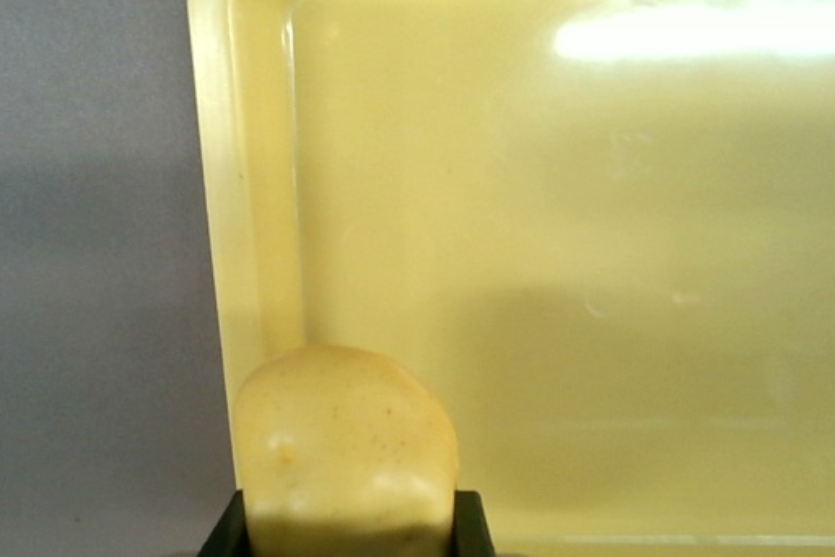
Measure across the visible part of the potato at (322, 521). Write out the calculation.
Real size ≈ 4.4 cm
Endpoints: (248, 521), (453, 521)
Apparent size = 453 − 248 = 205 px
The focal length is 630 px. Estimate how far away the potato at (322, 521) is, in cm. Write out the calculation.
Distance from the camera = focal length × real size / apparent size = 630 × 4.4 / 205 = 13.5 cm
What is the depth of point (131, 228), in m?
0.24
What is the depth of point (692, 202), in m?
0.23
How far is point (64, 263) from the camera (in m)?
0.24
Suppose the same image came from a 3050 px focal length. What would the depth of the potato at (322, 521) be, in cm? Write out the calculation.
Distance from the camera = focal length × real size / apparent size = 3050 × 4.4 / 205 = 65.5 cm
